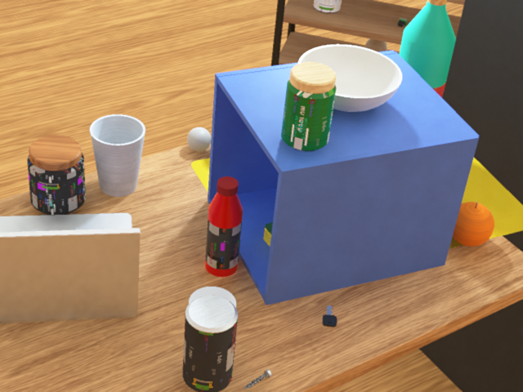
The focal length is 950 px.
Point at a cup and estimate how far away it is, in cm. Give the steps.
Location: (118, 157)
Edges: (117, 114), (117, 196)
Size in pixels = 196 - 114 = 82 px
Actual size: about 13.3 cm
Distance from the camera = focal length * actual size / size in pixels = 950 * 13.3 / 82 = 154.1 cm
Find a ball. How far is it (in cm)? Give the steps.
Location: (198, 139)
Edges: (198, 127), (198, 151)
Size in pixels = 151 - 127 = 24 px
Actual size: about 4.1 cm
Distance from the camera = focal length * actual size / size in pixels = 950 * 4.1 / 24 = 162.3 cm
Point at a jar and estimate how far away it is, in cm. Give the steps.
Location: (309, 106)
Edges: (302, 150), (315, 62)
Size in pixels = sqrt((315 - 302)^2 + (150 - 62)^2) = 89 px
Actual size: about 11.8 cm
Distance from the camera = focal length * actual size / size in pixels = 950 * 11.8 / 89 = 126.0 cm
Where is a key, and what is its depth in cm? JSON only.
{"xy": [329, 318], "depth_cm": 136.5}
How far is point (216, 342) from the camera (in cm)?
117.7
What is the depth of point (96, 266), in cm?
121.9
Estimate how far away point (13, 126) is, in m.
3.026
